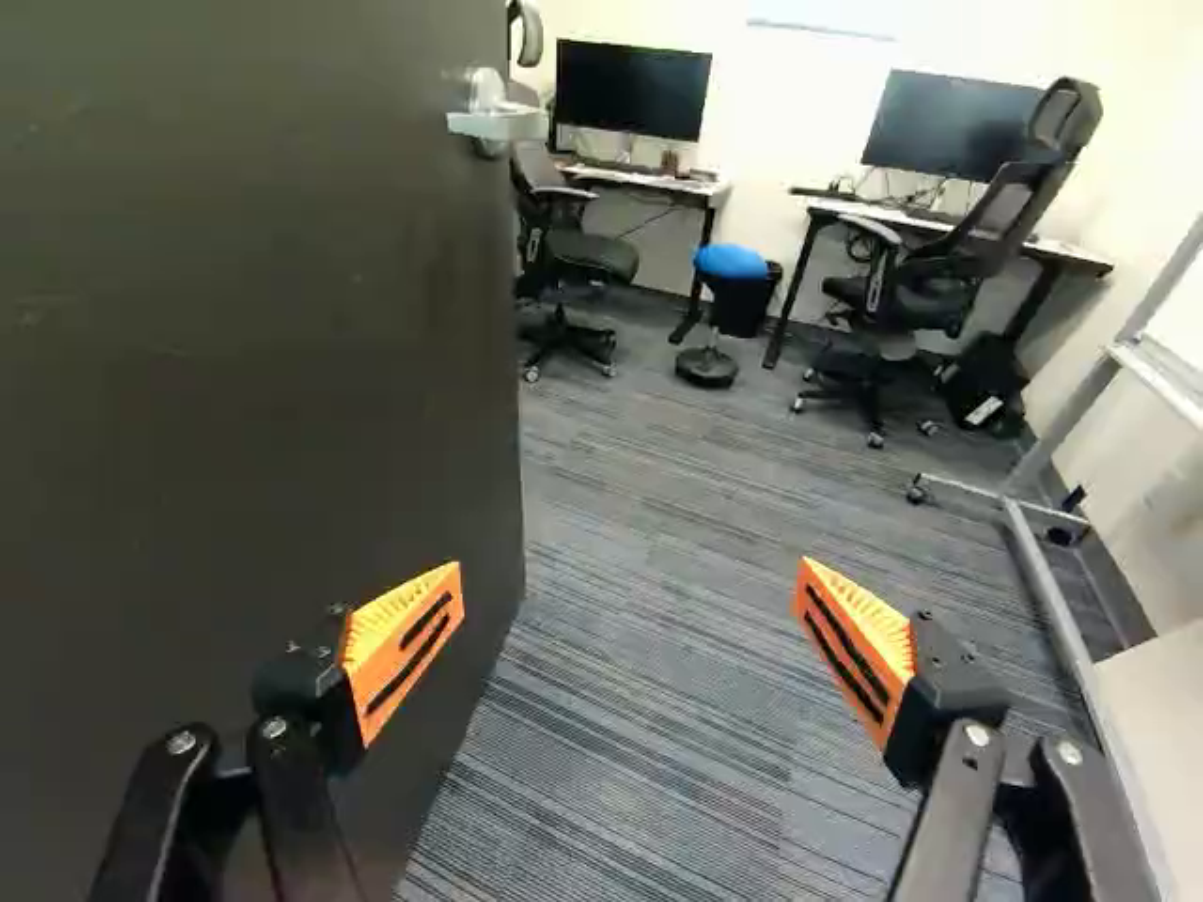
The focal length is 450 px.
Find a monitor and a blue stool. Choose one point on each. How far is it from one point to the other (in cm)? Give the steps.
Monitor: pixel (950, 126), depth ~ 186.4 cm
Blue stool: pixel (741, 280), depth ~ 185.4 cm
Gap across the image ~ 113.2 cm
Depth gap = 186.4 - 185.4 = 1.0 cm
Distance = sqrt(gap across the image**2 + depth gap**2) = sqrt(113.2**2 + 1.0**2) = 113.2 cm
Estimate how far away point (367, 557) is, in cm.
46.1
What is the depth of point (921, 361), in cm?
259.2
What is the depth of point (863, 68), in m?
2.031
